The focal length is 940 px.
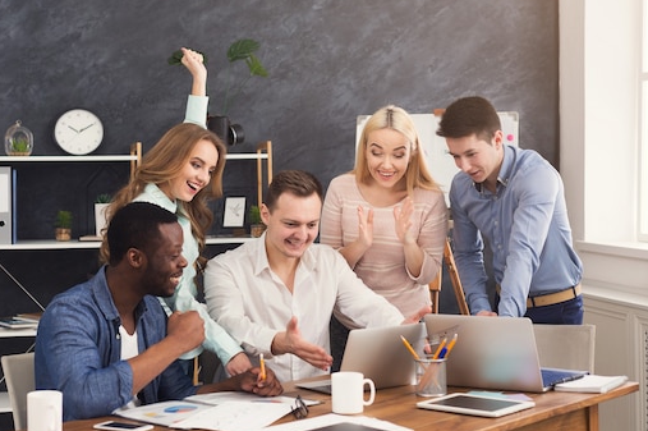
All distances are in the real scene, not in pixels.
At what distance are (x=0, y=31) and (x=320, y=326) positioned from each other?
244 centimetres

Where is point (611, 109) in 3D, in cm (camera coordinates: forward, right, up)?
(477, 144, 53)

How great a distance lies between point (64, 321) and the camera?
2.25 metres

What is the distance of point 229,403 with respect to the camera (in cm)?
234

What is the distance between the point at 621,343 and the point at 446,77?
170 centimetres

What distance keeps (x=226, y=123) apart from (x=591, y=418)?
246 centimetres

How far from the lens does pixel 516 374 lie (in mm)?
2502

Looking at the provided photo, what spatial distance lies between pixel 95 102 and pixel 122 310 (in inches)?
94.2

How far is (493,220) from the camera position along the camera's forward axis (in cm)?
335

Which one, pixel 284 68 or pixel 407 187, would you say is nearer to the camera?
pixel 407 187

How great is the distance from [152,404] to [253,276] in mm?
749

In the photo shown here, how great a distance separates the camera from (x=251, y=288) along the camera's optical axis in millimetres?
3016

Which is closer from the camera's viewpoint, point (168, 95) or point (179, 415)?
point (179, 415)

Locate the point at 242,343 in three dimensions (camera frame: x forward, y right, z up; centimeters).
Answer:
(279, -24, -38)

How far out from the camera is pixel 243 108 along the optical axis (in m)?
4.78

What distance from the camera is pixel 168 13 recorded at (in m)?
4.68

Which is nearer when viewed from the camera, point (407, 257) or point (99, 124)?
point (407, 257)

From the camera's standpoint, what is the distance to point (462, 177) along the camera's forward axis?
3.47 m

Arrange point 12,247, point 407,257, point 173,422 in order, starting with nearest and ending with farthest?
point 173,422, point 407,257, point 12,247

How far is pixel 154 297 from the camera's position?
2571 millimetres

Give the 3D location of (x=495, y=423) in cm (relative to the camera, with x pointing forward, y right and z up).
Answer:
(217, 39, -48)

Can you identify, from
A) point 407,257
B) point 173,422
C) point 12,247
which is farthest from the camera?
point 12,247

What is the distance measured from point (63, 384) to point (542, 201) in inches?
68.1
